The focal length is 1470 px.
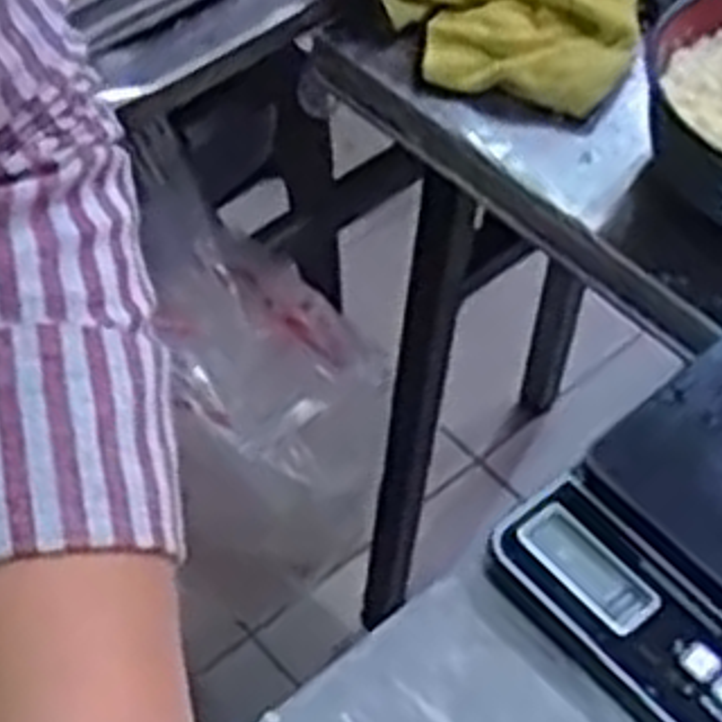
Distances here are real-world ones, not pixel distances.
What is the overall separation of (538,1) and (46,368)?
0.526 meters

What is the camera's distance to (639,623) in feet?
1.868

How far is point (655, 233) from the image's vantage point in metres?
0.731

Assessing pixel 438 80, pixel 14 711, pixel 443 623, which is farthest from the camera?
pixel 438 80

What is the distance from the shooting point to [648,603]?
0.572 m

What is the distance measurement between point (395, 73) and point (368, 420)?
0.660 feet

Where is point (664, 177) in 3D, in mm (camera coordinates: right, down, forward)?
(145, -89, 721)

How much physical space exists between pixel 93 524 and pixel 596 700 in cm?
29.6

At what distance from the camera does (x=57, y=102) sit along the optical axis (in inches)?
14.17

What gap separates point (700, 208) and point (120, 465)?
45.0 cm

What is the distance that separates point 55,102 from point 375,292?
0.953m

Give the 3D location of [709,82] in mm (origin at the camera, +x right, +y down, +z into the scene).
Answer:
(167, -135, 724)

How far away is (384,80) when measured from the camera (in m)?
0.792

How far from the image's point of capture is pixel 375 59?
79.8 centimetres

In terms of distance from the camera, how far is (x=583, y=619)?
572mm

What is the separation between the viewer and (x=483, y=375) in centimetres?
149.6

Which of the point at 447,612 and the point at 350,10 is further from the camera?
the point at 350,10

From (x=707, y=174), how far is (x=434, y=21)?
0.188 metres

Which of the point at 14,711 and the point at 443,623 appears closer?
the point at 14,711

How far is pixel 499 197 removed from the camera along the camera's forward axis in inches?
30.30

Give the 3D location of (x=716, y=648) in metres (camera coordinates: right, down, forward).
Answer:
(0.130, 0.106, 0.564)

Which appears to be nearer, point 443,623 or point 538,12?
point 443,623

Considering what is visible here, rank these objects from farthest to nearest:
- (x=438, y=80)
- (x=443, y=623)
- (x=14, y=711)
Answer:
(x=438, y=80) > (x=443, y=623) > (x=14, y=711)
